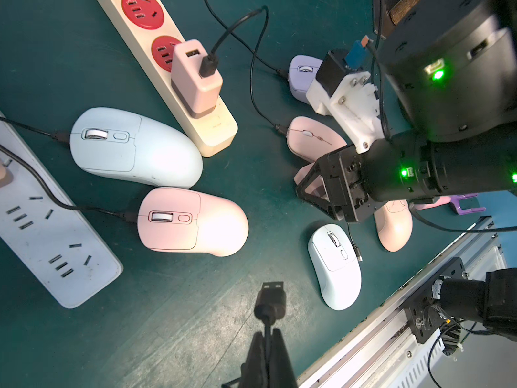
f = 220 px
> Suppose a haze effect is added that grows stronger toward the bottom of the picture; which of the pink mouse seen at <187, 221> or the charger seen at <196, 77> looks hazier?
The pink mouse
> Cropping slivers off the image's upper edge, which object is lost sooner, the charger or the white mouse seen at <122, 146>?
The charger
